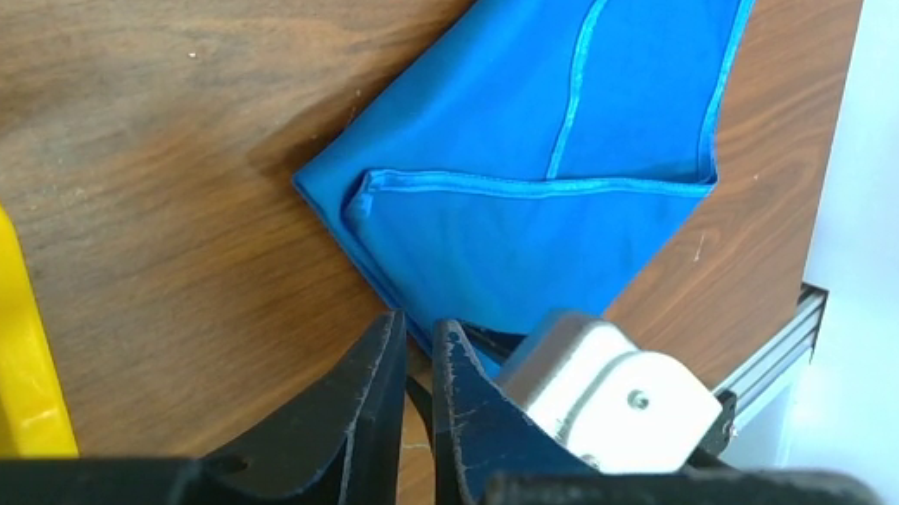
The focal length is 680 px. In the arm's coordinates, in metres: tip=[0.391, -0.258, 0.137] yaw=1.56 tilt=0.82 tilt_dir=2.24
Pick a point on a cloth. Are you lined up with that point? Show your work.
Cloth: pixel (526, 166)
Spot straight below the gripper: (203, 190)
Gap right in the picture ≈ 0.161 m
Gap up in the picture ≈ -0.022 m (measured parallel to the ground, though from here the point appears above the landing spot)
Picture right, in the arm's axes = (cos(yaw), sin(yaw)) = (cos(1.56), sin(1.56)) = (0.011, 1.000)
Picture up, in the arm's axes = (-sin(yaw), cos(yaw)) = (-1.000, 0.011)
Move = gap right × picture right + gap up × picture up = 0.161 × (0.011, 1.000) + (-0.022) × (-1.000, 0.011) = (0.024, 0.161) m
Goal = tip + move = (0.391, -0.258) + (0.024, 0.161) = (0.415, -0.097) m
Distance to move = √(0.024² + 0.161²) = 0.163 m
Lined up (within 0.02 m)? 0.163 ≥ 0.02, so no
